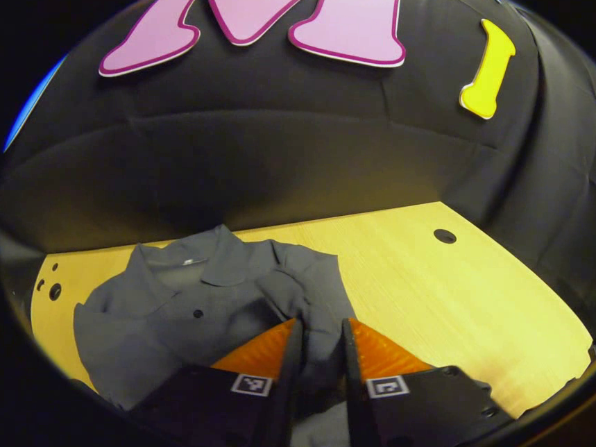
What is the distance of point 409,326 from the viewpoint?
22.9 centimetres

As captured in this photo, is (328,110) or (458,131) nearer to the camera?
(328,110)

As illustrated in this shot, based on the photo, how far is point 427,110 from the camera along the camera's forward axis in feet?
0.860

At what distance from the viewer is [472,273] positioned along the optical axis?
0.965 feet

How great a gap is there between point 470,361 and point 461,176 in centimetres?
46.5

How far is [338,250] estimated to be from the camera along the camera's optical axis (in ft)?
1.180

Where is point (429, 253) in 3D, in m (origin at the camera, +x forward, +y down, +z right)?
(0.343, 0.062, 0.232)

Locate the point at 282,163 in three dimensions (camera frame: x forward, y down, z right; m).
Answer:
(0.294, -0.093, -0.023)

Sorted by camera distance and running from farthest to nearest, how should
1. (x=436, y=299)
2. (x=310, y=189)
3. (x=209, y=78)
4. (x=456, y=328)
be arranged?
1. (x=310, y=189)
2. (x=436, y=299)
3. (x=456, y=328)
4. (x=209, y=78)

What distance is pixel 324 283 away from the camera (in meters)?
0.280

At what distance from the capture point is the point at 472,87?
21.7 centimetres

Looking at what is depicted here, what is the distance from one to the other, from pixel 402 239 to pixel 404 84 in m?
0.304

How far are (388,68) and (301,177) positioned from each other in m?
0.219

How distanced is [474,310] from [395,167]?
308 millimetres

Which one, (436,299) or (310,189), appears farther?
(310,189)

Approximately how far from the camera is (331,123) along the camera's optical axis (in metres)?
0.260

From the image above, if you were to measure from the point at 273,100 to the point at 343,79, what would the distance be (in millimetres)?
89

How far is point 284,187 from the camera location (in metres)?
0.331

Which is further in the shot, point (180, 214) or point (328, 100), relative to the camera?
point (180, 214)

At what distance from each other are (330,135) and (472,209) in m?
0.520

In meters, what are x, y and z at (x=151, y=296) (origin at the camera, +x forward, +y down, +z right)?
(0.241, 0.111, -0.204)

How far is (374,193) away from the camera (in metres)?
0.401

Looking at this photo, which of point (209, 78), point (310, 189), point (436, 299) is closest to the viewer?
point (209, 78)
